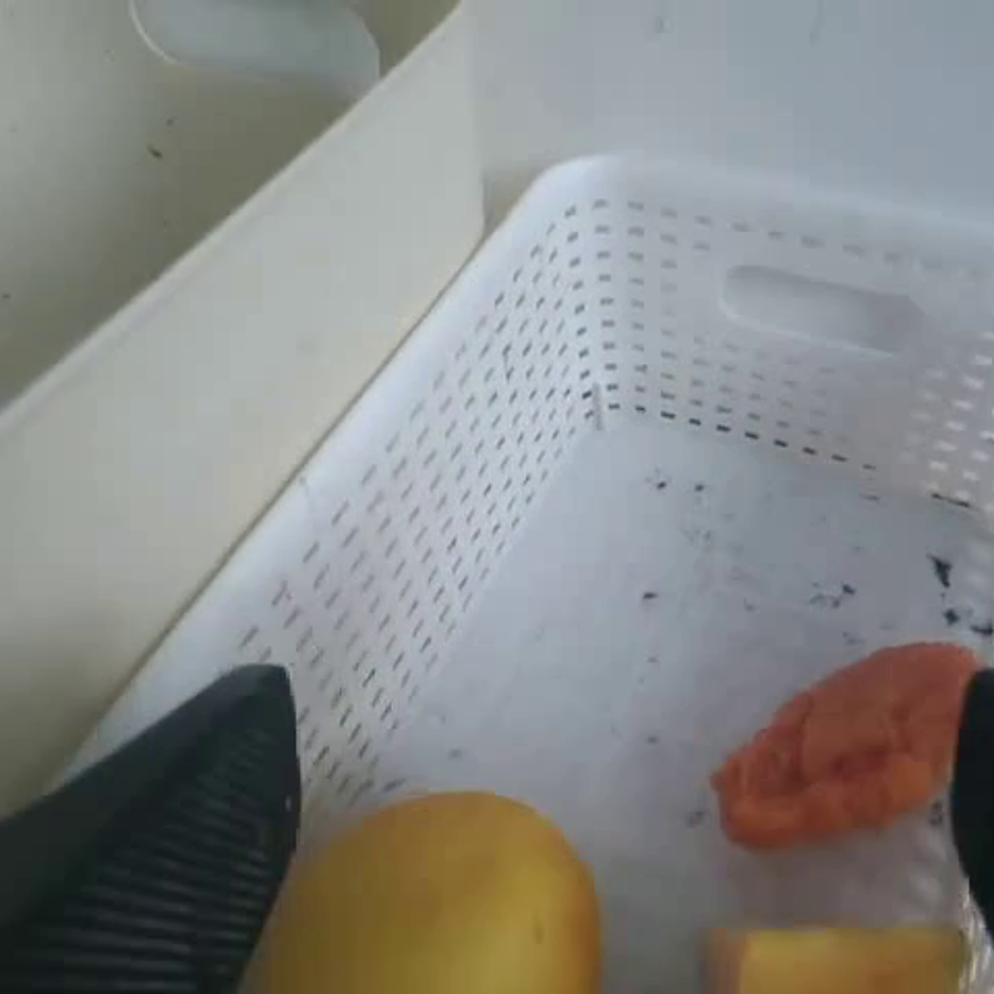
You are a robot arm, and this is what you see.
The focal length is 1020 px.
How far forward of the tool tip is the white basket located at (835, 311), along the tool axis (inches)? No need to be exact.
6
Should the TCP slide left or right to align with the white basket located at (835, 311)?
right
